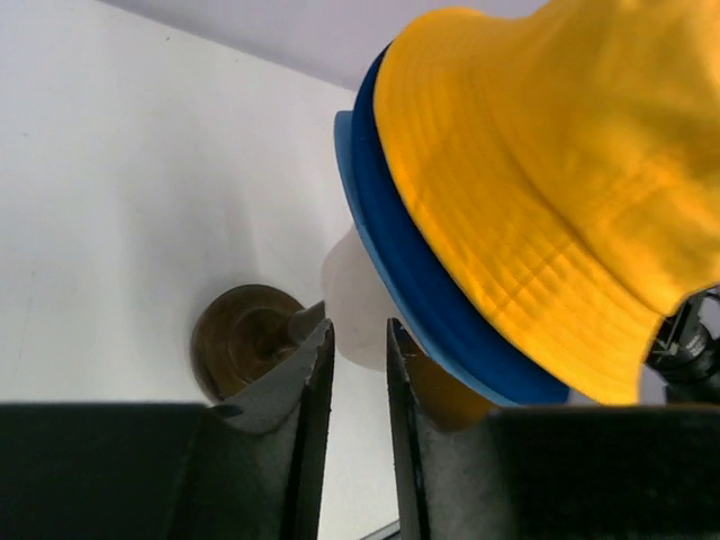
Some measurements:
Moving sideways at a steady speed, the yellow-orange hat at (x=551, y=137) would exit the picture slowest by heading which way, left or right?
left

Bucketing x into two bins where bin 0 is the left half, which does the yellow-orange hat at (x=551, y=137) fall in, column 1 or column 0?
column 1

